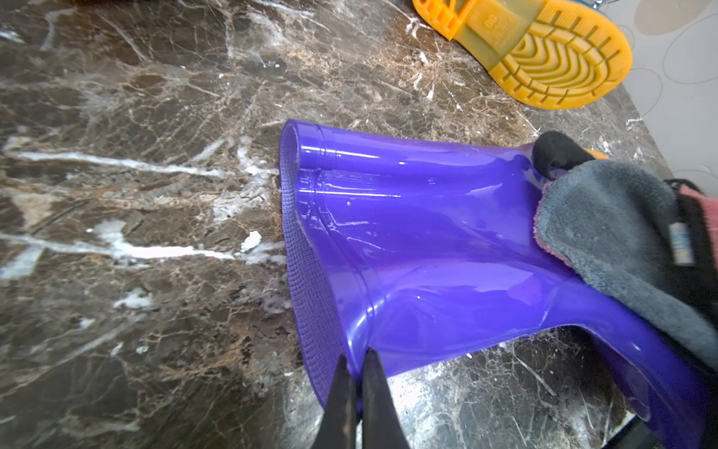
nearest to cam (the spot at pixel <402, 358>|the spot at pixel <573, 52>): The spot at pixel <402, 358>.
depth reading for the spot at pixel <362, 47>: 9 inches.
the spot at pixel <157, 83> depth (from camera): 6 inches.
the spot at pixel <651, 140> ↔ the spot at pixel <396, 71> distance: 22 inches.
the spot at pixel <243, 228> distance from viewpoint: 5 inches.
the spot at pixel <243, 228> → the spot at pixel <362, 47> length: 7 inches.
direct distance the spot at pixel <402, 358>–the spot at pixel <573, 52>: 13 inches.
